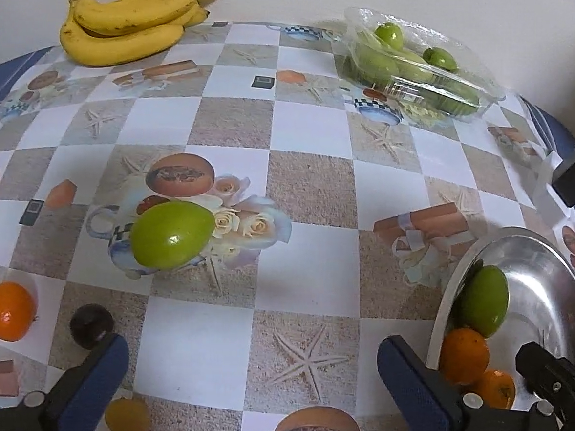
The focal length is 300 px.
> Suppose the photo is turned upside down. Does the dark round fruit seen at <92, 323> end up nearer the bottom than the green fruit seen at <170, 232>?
no
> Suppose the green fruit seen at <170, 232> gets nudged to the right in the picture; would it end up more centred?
yes
